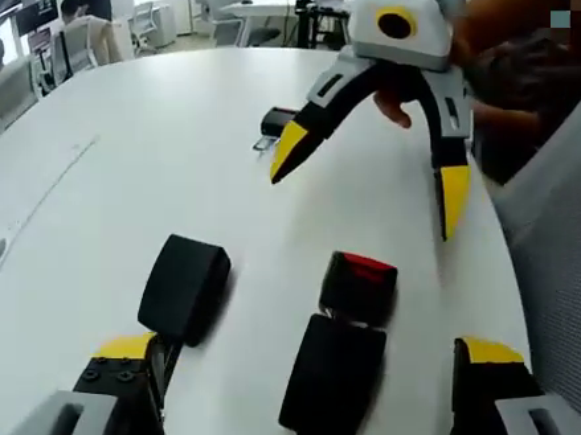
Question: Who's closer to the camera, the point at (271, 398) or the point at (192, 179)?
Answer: the point at (271, 398)

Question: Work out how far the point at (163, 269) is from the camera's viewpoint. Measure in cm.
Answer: around 18.3 cm

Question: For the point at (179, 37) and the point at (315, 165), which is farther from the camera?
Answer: the point at (179, 37)

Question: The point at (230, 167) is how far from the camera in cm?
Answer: around 29.8 cm

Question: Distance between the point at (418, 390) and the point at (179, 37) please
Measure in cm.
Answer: around 515.1 cm

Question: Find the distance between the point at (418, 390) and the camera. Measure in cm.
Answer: around 14.9 cm

